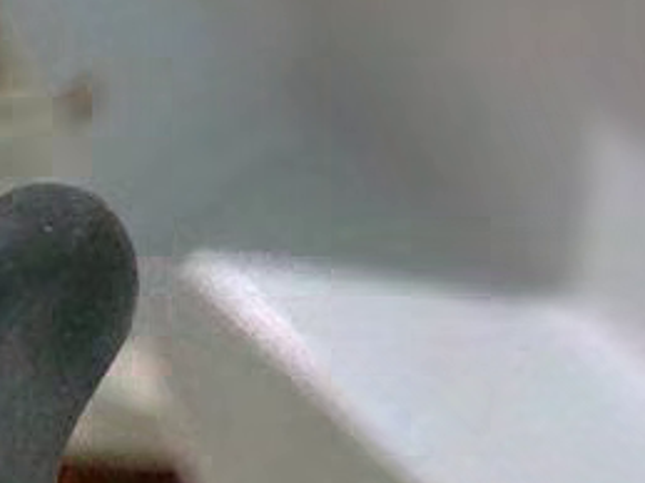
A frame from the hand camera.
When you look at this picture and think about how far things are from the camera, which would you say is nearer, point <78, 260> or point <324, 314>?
That's point <78, 260>.

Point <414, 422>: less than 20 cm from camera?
No

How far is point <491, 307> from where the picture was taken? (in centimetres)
Point <491, 307> sits about 34 cm away.

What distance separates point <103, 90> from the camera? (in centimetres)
The camera is 34 cm from point <103, 90>.

